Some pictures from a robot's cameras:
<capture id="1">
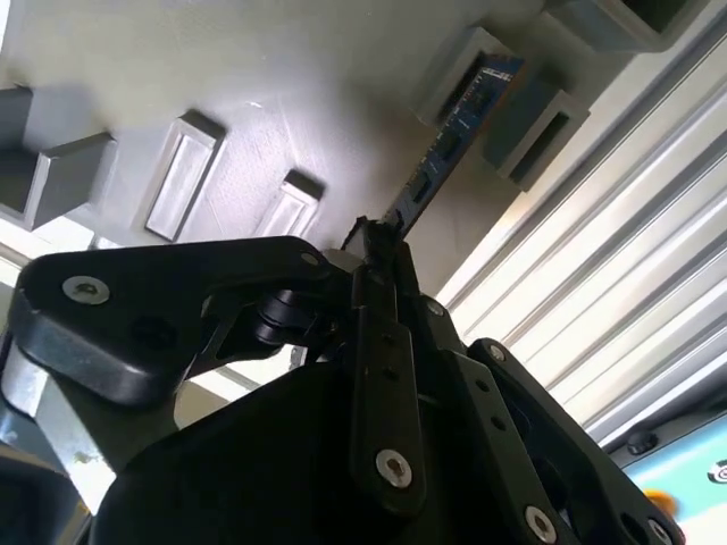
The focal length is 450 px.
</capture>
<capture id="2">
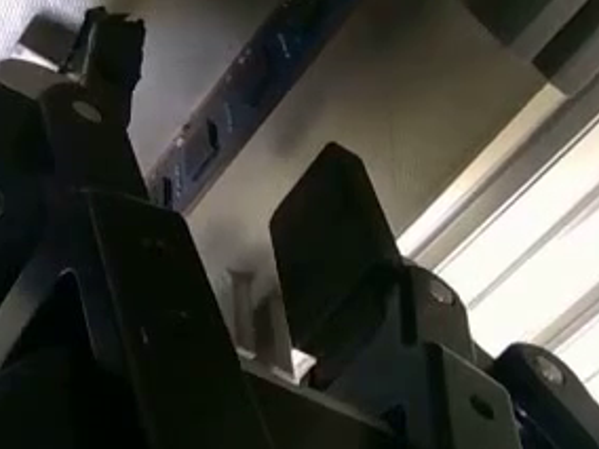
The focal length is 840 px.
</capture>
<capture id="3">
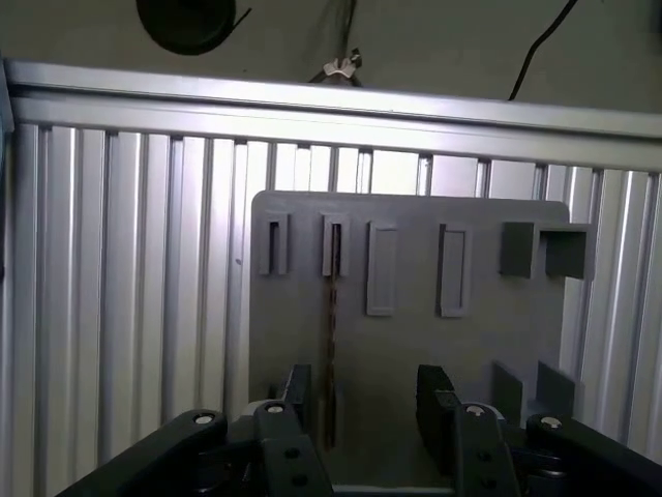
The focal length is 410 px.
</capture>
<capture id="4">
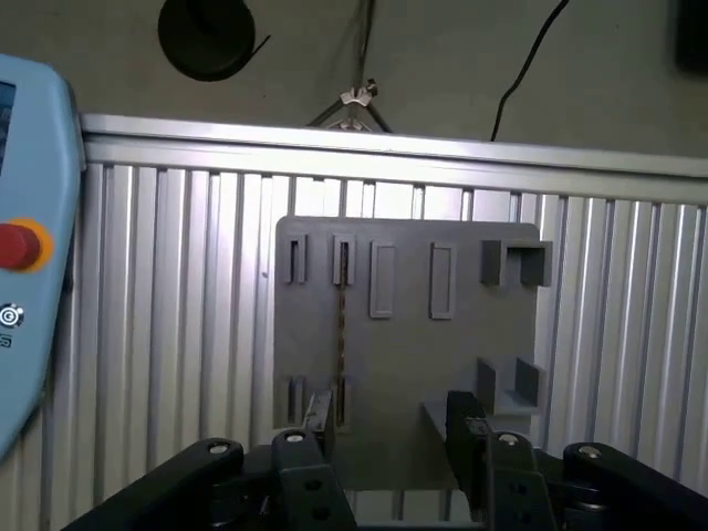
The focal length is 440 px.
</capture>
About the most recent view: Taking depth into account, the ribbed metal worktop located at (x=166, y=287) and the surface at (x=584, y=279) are 13.2 in apart.
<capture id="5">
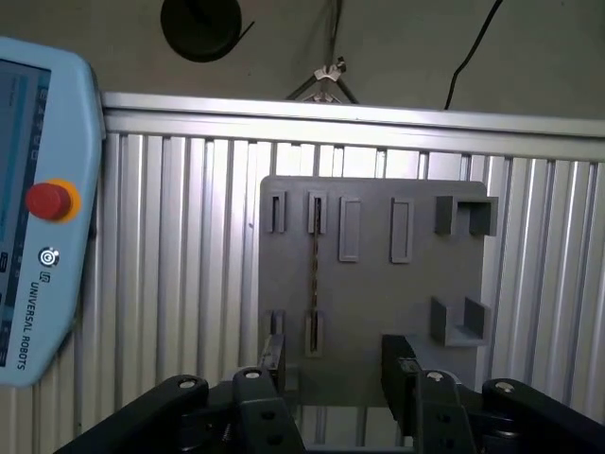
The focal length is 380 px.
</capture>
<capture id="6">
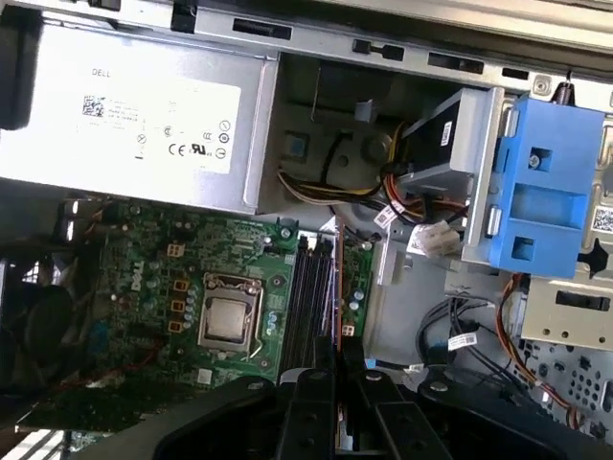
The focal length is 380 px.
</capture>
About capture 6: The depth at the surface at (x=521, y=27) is 6.6 in.
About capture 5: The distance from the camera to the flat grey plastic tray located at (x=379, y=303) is 13.6 in.
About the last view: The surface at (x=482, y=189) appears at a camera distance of 7.2 in.
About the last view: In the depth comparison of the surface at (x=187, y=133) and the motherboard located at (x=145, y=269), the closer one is the surface at (x=187, y=133).
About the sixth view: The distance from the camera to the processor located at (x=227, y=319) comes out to 13.0 in.
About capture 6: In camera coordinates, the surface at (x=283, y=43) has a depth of 6.9 in.
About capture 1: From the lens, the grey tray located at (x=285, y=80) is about 6.9 in away.
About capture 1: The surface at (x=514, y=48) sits 6.6 in from the camera.
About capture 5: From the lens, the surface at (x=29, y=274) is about 12.5 in away.
